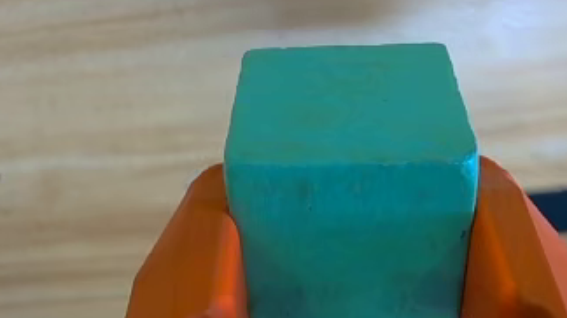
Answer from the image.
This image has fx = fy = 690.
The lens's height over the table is 18.8 centimetres.
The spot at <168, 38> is 0.0 centimetres above the table.
